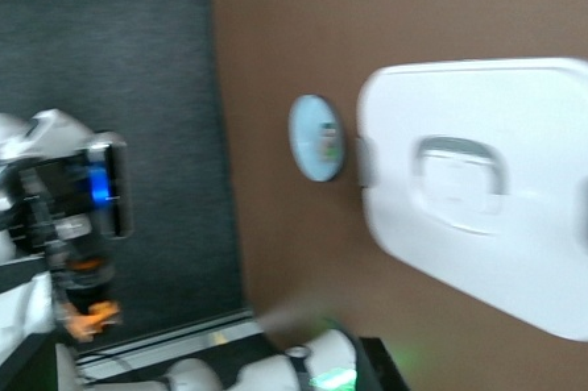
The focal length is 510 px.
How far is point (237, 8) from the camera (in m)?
1.413
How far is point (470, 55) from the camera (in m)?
0.671
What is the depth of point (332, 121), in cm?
101.3
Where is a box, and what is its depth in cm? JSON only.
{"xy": [506, 195], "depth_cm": 46.1}
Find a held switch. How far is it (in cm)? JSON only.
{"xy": [91, 311], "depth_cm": 46.5}
